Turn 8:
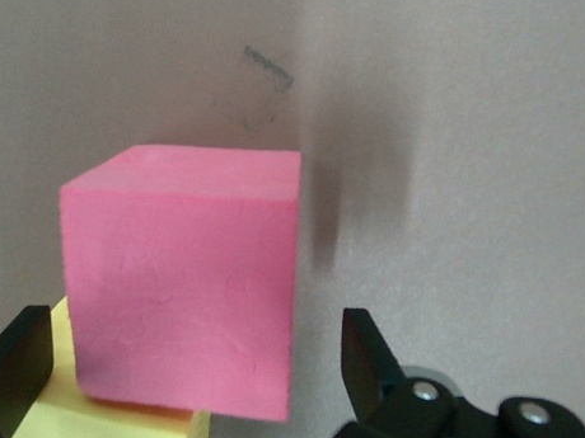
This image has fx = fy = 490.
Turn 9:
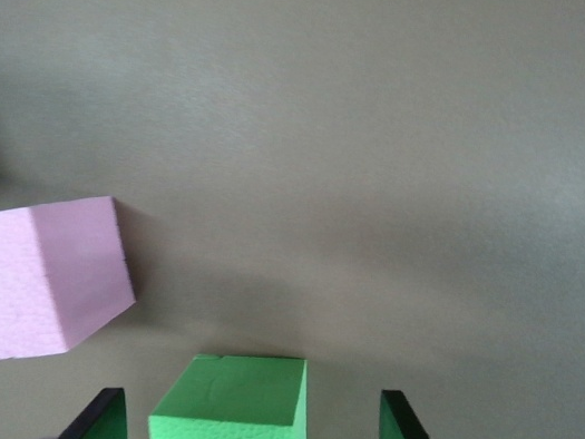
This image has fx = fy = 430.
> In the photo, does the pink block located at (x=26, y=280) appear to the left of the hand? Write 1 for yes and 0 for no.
1
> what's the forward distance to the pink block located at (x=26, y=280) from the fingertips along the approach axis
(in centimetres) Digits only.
0.8
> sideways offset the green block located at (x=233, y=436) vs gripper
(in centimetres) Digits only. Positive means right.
-0.8
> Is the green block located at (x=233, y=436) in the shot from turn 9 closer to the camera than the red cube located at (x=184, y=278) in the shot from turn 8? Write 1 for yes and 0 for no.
0
